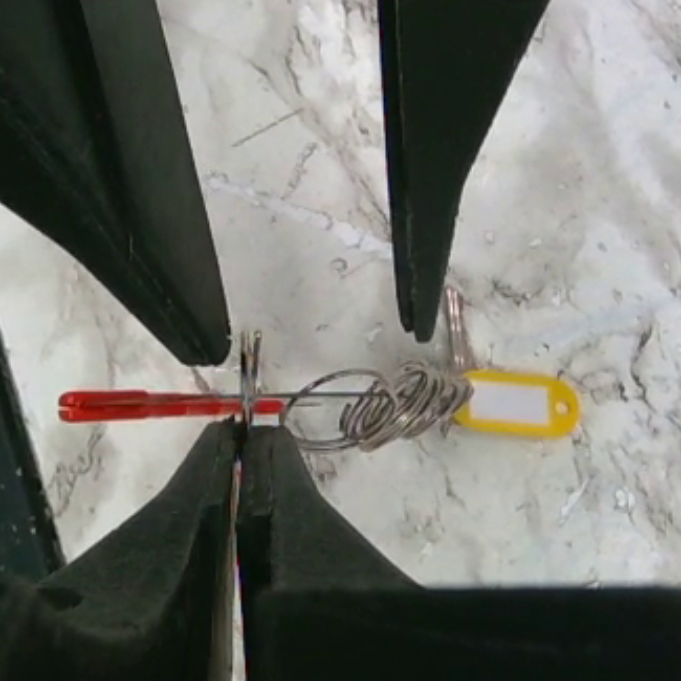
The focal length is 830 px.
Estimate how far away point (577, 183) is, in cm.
30.9
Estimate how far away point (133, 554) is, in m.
0.086
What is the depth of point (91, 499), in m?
0.337
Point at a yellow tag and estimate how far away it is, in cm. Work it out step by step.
Pixel: (533, 405)
Opposite edges: (472, 398), (578, 412)
Span in the image = √((578 − 472)² + (412 − 398)²) = 107 px
Real span ≈ 3.8 cm
Distance = focal length × real span / span in the image = 830 × 3.8 / 107 = 29.5 cm
